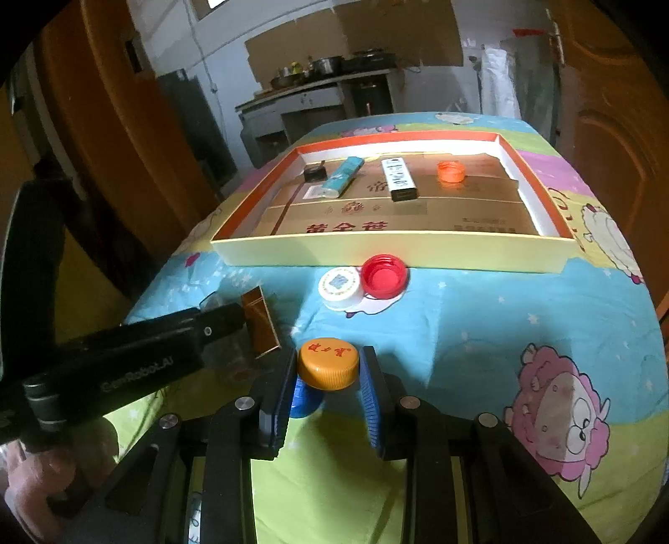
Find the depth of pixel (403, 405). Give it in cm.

Around 7.5 cm

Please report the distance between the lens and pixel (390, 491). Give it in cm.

Around 9.0 cm

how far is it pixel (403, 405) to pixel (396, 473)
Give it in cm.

Around 5.4 cm

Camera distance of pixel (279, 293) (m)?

Around 0.197 m

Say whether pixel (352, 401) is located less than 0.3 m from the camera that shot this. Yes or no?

Yes

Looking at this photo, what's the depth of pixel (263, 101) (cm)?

Around 148.3 cm

